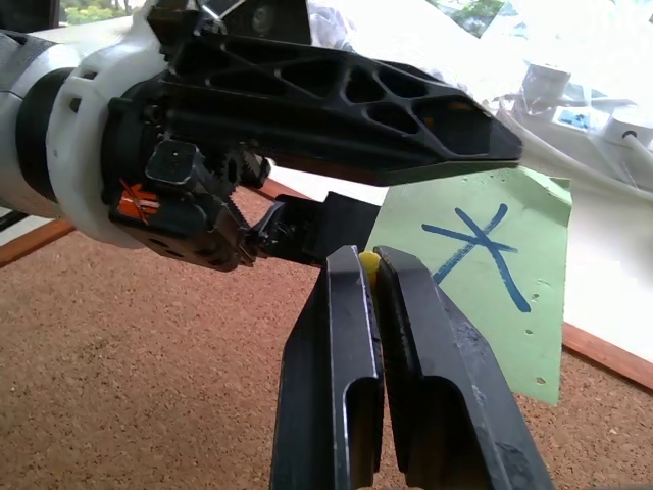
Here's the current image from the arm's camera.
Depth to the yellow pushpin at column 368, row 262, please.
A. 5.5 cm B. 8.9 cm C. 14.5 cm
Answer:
B. 8.9 cm
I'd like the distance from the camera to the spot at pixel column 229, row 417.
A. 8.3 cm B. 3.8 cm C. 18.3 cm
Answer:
C. 18.3 cm
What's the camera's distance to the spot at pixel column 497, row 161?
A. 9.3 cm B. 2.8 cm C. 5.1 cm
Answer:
A. 9.3 cm
